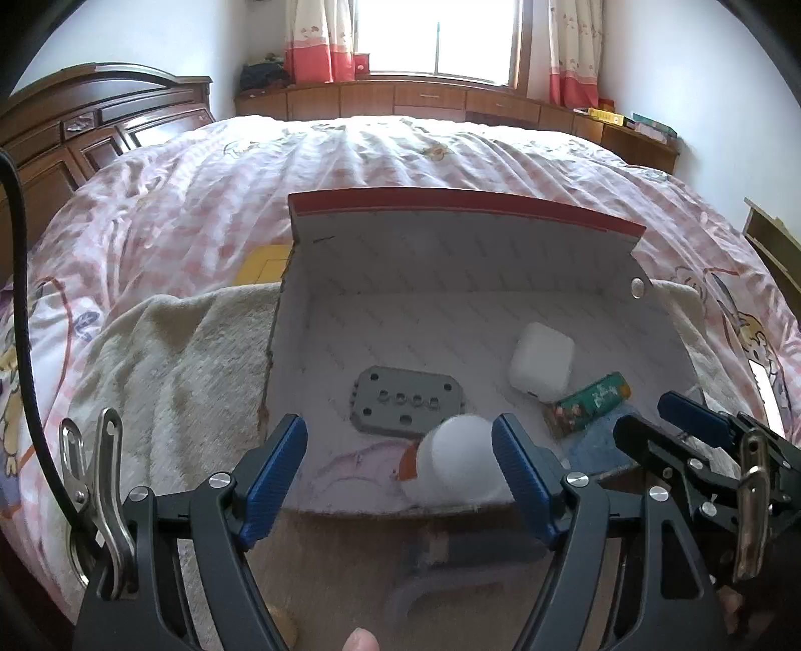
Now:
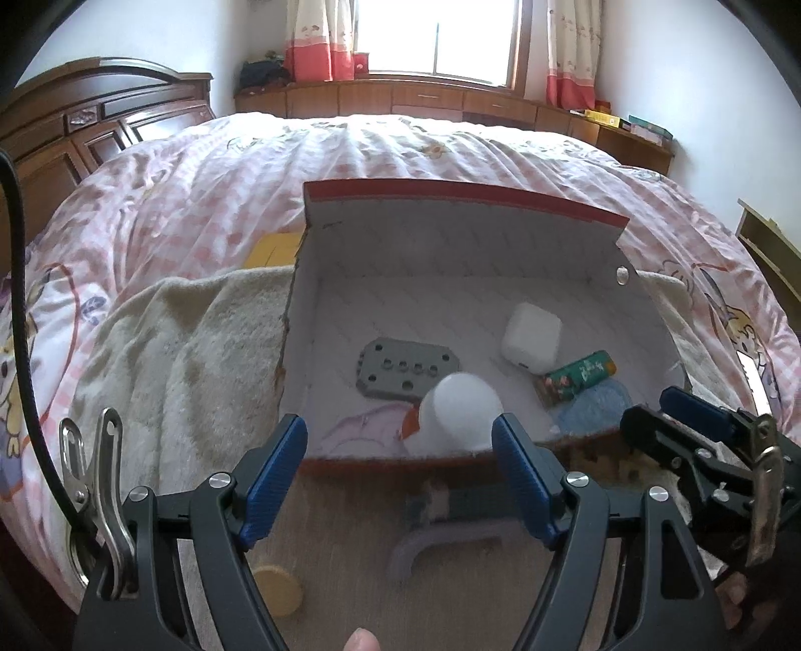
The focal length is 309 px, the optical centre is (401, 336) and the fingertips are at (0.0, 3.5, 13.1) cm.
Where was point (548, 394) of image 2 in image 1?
[558, 425]
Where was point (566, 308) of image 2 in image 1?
[578, 325]
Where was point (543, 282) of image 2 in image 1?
[553, 296]
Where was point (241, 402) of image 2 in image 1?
[229, 435]
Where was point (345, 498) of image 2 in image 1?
[339, 540]
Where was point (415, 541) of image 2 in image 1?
[412, 587]
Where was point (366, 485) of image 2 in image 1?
[361, 529]
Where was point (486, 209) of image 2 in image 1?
[493, 219]
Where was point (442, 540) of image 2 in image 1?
[440, 587]
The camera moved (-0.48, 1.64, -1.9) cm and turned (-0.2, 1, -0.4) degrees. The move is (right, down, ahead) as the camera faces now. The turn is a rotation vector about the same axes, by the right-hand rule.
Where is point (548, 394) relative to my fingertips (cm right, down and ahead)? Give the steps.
In image 1: (558, 425)
Lens distortion: too large to triangulate
Depth ≈ 18.9 cm
Right of the camera ≈ 9.9 cm
Down from the camera ≈ 3.9 cm
Offset = (right, down, depth) - fingertips = (9.9, 3.9, 18.9) - (0.0, 3.5, 13.1) = (9.9, 0.4, 5.8) cm
Is that point where the fingertips would close? no
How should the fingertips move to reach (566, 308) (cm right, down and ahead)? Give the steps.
In image 1: (578, 325)
Lens distortion: too large to triangulate
Depth ≈ 25.1 cm
Right of the camera ≈ 15.1 cm
Down from the camera ≈ -2.6 cm
Offset = (right, down, depth) - fingertips = (15.1, -2.6, 25.1) - (0.0, 3.5, 13.1) = (15.1, -6.1, 12.0) cm
Is that point where the fingertips would close? no
